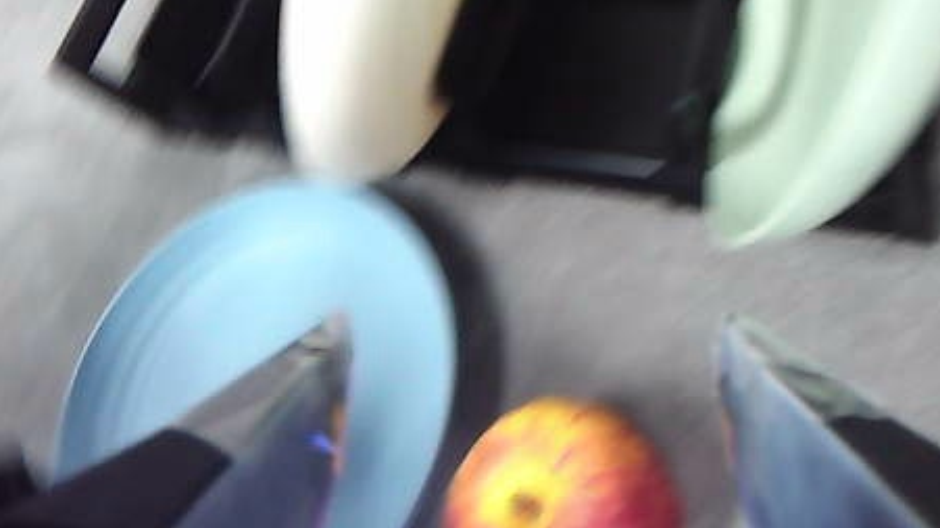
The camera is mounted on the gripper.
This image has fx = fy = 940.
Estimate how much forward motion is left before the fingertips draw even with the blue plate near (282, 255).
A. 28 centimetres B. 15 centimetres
A. 28 centimetres
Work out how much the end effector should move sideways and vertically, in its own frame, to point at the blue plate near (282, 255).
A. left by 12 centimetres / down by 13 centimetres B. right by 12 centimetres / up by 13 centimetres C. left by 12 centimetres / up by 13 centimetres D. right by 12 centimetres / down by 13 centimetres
A. left by 12 centimetres / down by 13 centimetres
